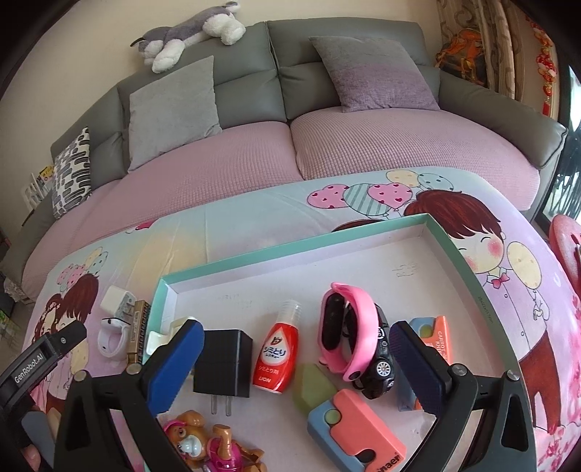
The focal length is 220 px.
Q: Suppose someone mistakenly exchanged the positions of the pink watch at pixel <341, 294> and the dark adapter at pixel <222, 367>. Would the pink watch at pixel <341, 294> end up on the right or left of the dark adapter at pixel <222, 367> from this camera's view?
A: left
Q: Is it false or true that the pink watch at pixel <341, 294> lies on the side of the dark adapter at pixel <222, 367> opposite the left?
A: true
